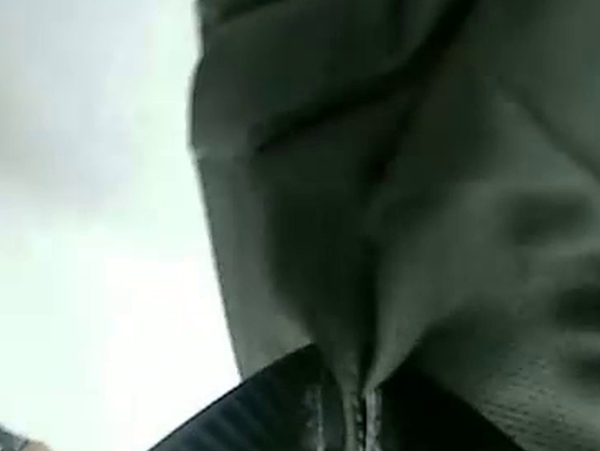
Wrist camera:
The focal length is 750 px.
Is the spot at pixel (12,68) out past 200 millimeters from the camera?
no
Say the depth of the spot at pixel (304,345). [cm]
~12.5 centimeters
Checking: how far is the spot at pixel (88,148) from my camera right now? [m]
~0.124 meters
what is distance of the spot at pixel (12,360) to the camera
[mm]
~163 millimeters
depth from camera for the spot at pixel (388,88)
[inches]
~3.9 inches
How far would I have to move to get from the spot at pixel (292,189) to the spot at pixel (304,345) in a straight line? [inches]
~1.2 inches
